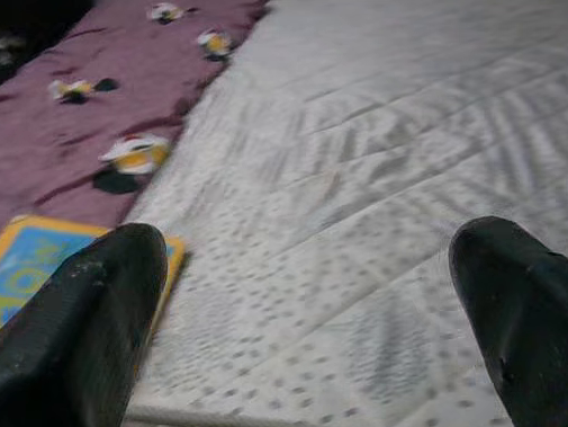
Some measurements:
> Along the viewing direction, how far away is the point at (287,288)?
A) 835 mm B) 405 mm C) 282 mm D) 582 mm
B)
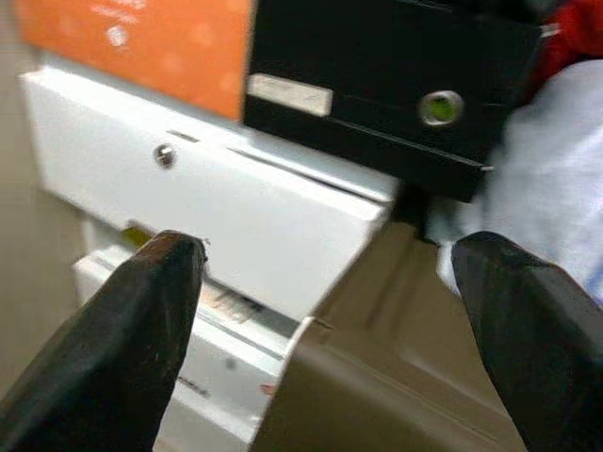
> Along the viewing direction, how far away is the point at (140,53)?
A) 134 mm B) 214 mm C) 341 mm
C)
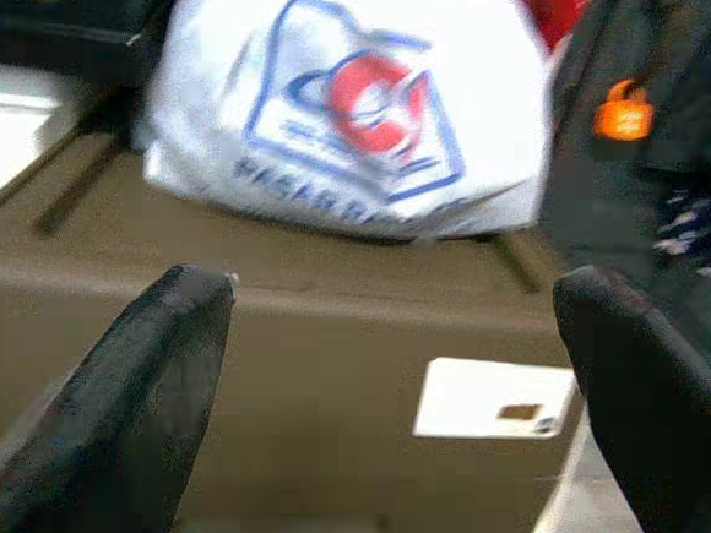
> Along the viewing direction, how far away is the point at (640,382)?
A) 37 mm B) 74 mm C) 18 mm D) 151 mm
B)
